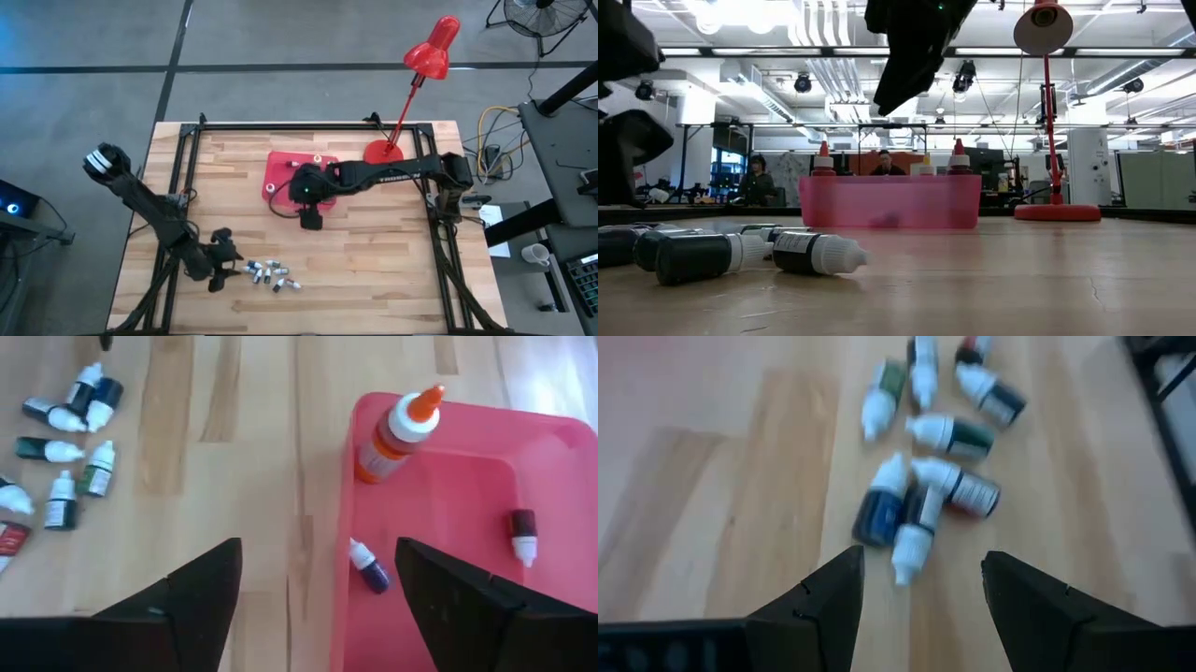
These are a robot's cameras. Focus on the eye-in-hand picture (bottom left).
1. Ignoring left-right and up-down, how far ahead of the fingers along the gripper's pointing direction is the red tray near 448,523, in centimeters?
15.4 centimeters.
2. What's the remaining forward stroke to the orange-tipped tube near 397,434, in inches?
3.9 inches.
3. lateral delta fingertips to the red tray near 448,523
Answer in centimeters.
12.4 centimeters to the right.
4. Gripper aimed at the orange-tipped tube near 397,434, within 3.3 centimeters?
No.
